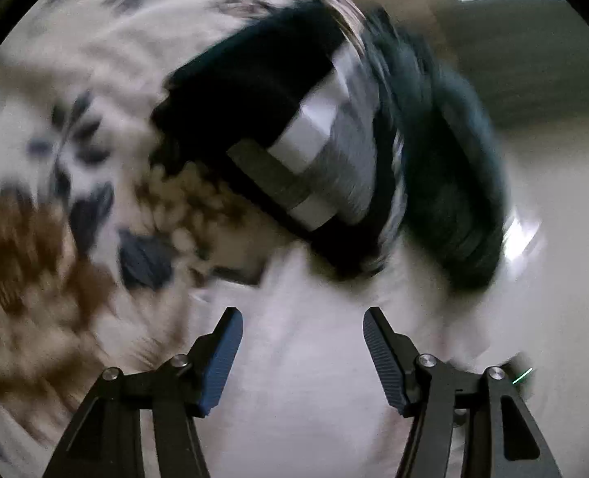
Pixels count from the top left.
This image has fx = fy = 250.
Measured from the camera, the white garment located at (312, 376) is 0.229 metres away.
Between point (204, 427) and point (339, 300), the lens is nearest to point (204, 427).
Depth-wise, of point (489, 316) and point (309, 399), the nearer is point (309, 399).
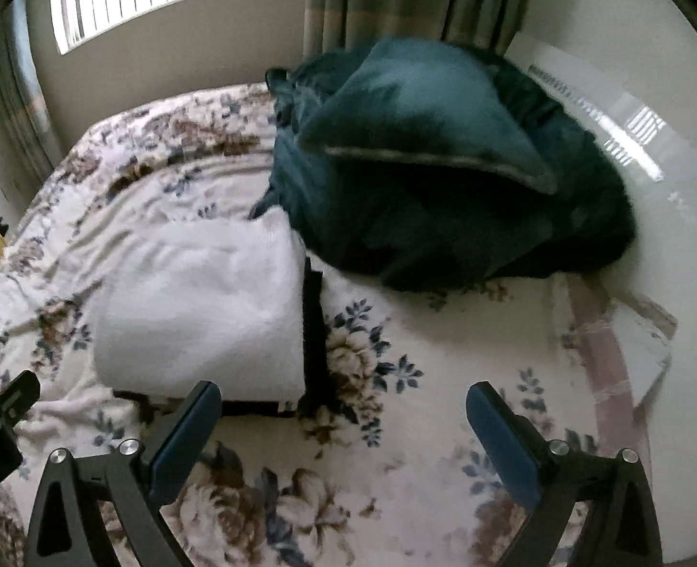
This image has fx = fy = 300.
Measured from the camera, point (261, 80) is 1.049 metres away.
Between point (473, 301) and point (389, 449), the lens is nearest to point (389, 449).
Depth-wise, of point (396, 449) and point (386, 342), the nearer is point (396, 449).
